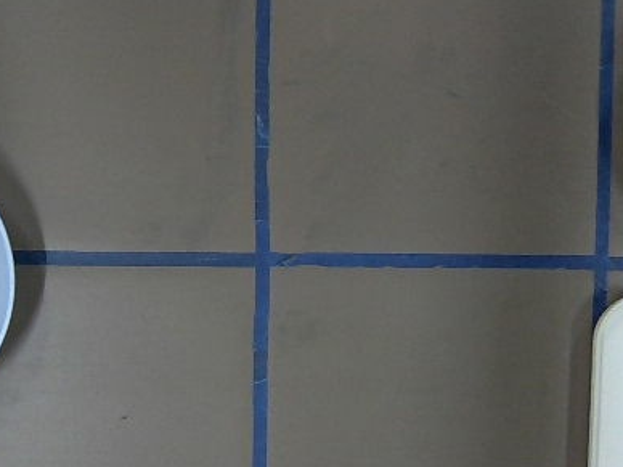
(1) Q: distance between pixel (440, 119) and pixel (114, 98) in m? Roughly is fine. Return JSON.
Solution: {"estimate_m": 0.22}
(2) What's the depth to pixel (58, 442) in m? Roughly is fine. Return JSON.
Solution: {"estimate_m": 0.50}
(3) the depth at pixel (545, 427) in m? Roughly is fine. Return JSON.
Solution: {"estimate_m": 0.54}
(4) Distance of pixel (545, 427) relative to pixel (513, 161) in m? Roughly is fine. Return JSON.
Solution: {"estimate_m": 0.19}
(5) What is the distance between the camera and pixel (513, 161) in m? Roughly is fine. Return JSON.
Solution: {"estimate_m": 0.53}
